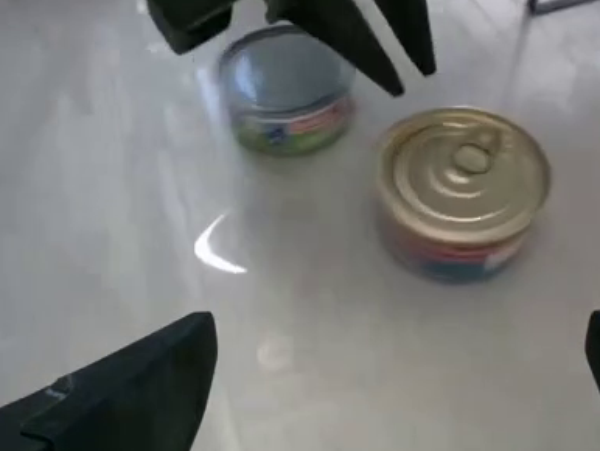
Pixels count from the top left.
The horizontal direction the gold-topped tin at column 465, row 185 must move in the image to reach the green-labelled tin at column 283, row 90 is left.
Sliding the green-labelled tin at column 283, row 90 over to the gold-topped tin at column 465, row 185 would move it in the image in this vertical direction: down.
